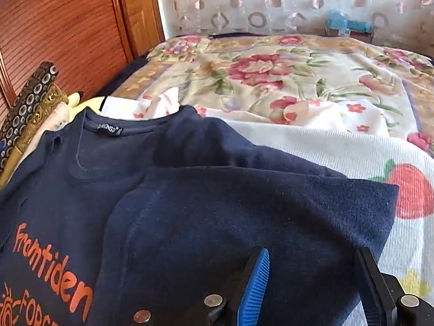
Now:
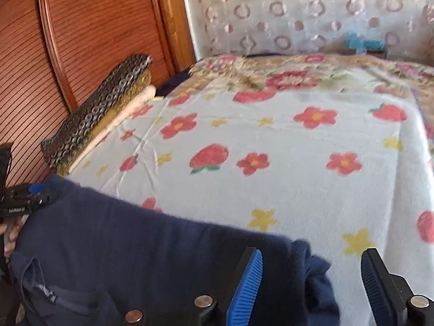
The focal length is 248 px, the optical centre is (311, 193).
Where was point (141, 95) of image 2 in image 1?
[52, 118]
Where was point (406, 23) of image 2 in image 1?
[397, 5]
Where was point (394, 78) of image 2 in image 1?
[383, 67]
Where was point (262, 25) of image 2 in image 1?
[236, 1]
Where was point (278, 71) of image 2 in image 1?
[246, 54]
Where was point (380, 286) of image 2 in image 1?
on the gripper
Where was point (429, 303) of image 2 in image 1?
on the gripper
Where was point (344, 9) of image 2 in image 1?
out of view
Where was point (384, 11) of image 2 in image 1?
out of view
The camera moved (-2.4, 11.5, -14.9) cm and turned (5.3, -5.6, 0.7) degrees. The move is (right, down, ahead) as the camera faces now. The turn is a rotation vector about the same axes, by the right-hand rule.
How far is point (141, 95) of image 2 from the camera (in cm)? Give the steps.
Same point in image 1: (52, 118)
Lens distortion: too large to triangulate
Estimated depth ≈ 40.0 cm
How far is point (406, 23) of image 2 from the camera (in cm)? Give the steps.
Same point in image 1: (397, 5)
Lens distortion: too large to triangulate
Estimated depth ≈ 144.9 cm
